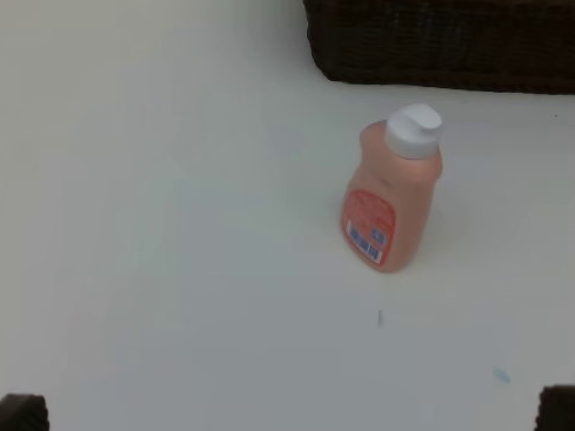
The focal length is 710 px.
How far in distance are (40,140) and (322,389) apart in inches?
9.72

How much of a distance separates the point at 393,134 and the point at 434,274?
0.115m

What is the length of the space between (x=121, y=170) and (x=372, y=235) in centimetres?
16.8

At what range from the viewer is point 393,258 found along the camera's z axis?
42.0 centimetres

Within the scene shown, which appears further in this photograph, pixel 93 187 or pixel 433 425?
pixel 93 187

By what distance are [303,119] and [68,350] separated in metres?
0.227

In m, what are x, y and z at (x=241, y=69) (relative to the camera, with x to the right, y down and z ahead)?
(-0.034, -0.107, 0.528)

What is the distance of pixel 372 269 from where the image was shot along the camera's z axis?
17.12 inches

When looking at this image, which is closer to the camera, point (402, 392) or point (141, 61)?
point (402, 392)

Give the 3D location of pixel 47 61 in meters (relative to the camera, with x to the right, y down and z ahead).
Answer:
(-0.171, -0.110, 0.514)

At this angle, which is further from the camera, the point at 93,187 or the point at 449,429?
the point at 93,187

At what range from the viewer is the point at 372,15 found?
46.7cm

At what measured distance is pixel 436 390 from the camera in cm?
39.1

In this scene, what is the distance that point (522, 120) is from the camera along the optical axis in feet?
1.717

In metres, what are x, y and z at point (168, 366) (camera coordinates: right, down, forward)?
(-0.065, 0.082, 0.384)

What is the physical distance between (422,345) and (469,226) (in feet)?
0.315

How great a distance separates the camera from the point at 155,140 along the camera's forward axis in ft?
1.575

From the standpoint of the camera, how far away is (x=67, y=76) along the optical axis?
507 mm

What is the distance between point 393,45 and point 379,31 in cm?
1.7

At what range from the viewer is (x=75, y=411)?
36.5 cm

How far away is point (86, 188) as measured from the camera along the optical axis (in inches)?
17.74
